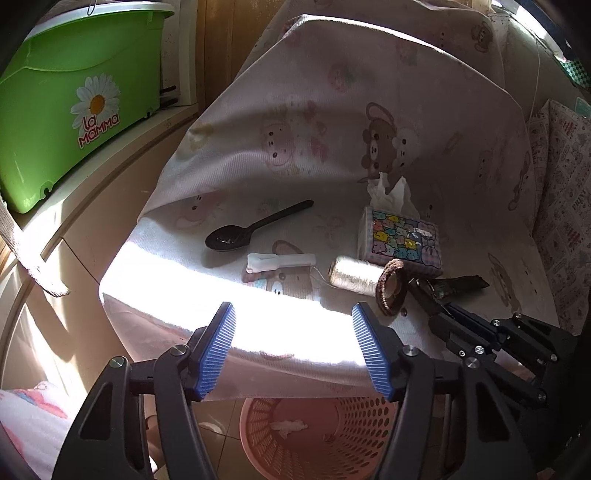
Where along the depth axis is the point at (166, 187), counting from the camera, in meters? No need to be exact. I'd say 0.19 m.
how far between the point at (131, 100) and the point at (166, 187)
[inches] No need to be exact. roughly 12 in
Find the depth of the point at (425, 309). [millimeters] The camera is 152 mm from the point at (425, 309).
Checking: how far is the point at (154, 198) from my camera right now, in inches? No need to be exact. That's 8 in.
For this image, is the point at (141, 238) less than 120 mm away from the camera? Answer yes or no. No.
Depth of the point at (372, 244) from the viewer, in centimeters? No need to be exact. It's 17 cm away.
